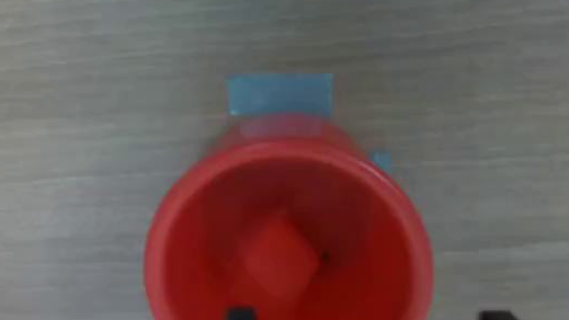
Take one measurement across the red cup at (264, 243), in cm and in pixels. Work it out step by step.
True span ≈ 9.0 cm
Opposite edges: (147, 243), (429, 243)
Apparent span = 429 − 147 = 282 px
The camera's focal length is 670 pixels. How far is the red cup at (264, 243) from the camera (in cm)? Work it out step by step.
Depth = focal length × true span ÷ apparent span = 670 × 9.0 ÷ 282 = 21.4 cm
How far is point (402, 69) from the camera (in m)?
0.28
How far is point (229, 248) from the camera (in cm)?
29.2
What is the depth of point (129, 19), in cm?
28.0
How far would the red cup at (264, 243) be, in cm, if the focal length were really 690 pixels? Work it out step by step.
Depth = focal length × true span ÷ apparent span = 690 × 9.0 ÷ 282 = 22.0 cm
